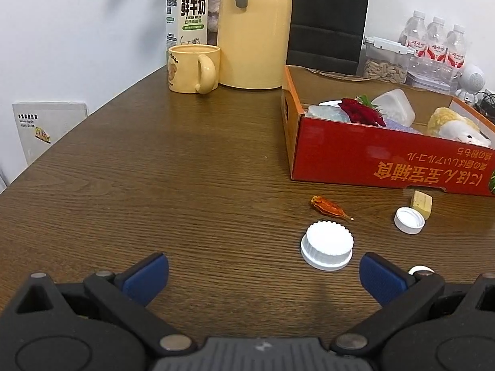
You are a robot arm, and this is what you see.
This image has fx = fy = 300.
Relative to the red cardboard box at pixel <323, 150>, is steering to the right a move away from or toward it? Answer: toward
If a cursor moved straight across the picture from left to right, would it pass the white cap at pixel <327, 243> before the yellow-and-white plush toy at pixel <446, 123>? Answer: yes
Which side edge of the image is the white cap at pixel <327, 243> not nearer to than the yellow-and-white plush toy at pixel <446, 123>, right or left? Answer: right
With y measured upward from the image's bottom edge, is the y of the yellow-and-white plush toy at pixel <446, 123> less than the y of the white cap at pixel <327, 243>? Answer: no
